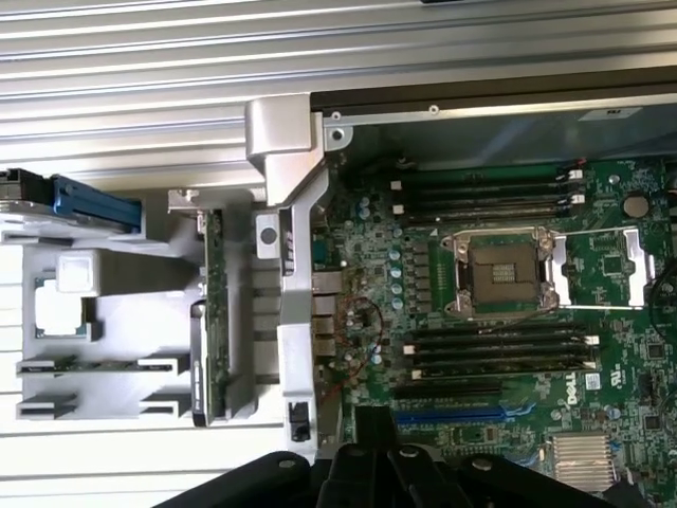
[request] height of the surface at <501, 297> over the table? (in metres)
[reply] 0.022 meters
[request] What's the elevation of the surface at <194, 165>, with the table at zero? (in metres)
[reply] 0.000 meters
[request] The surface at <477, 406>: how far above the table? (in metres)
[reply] 0.021 meters
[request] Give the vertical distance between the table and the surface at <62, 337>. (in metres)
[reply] 0.018 meters
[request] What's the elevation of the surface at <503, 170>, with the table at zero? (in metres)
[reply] 0.022 meters
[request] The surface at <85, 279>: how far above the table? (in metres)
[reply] 0.147 meters
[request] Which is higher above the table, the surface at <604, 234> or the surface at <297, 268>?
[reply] the surface at <297, 268>
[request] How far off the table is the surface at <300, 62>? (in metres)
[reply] 0.000 meters
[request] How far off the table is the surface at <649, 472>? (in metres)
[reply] 0.021 meters
